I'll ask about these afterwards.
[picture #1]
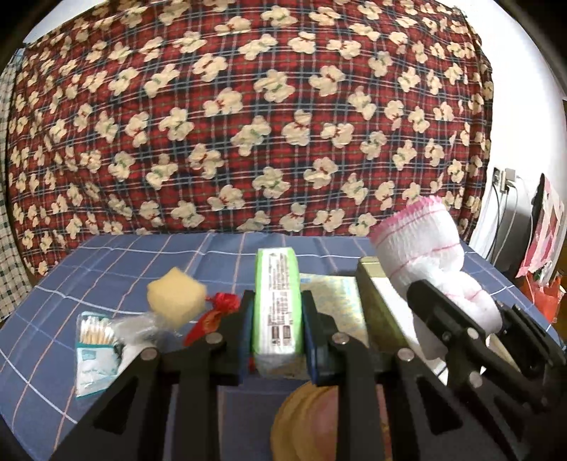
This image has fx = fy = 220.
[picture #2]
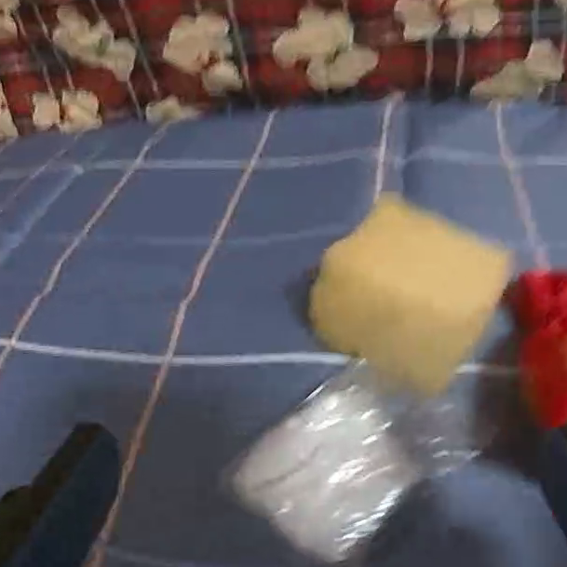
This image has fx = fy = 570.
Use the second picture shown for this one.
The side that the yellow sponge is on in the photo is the right.
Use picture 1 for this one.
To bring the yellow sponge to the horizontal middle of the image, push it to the right.
